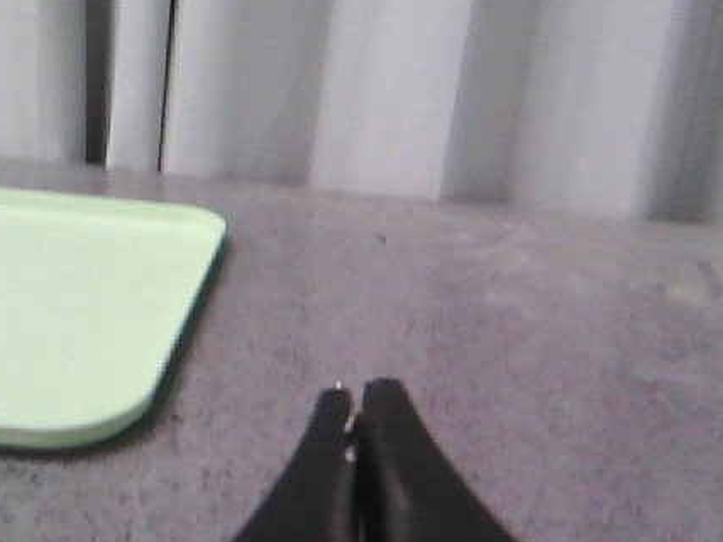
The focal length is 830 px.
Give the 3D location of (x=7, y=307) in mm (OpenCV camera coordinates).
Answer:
(-173, 17, 409)

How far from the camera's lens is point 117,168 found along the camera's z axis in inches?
26.63

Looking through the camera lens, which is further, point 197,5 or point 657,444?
point 197,5

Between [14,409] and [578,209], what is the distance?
1.620 ft

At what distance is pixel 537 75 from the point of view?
25.68 inches

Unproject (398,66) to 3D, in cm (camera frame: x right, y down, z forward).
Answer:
(2.9, -16.1, 64.9)

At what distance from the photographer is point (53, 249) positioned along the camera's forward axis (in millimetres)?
488

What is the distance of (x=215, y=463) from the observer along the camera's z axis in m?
0.311

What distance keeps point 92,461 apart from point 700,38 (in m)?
0.550

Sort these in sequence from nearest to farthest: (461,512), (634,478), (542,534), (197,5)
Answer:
(461,512), (542,534), (634,478), (197,5)

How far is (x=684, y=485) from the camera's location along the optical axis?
1.078 ft

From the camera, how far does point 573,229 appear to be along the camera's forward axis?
2.106 ft

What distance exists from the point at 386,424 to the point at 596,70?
0.604 m

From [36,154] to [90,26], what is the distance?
116 millimetres

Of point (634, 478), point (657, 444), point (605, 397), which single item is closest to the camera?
point (634, 478)

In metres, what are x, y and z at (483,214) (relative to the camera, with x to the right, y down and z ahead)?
(0.096, -0.045, 0.658)

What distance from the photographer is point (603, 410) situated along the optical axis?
0.377m

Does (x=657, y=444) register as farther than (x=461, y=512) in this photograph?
Yes

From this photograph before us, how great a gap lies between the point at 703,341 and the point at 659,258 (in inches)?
5.56

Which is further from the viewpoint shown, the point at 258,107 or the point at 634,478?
the point at 258,107

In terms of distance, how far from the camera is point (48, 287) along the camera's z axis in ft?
1.437

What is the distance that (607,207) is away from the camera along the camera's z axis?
69.2 centimetres

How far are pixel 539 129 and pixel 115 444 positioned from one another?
1.516ft
